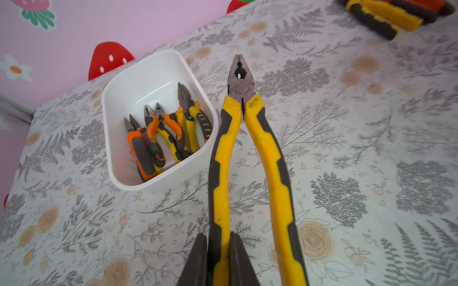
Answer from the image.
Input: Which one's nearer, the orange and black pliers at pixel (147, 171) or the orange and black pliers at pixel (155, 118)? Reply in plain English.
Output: It's the orange and black pliers at pixel (147, 171).
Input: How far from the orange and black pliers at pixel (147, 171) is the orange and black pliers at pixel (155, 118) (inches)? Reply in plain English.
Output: Around 3.8 inches.
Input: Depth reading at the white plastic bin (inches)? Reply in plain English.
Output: It's roughly 12.7 inches from the lens.
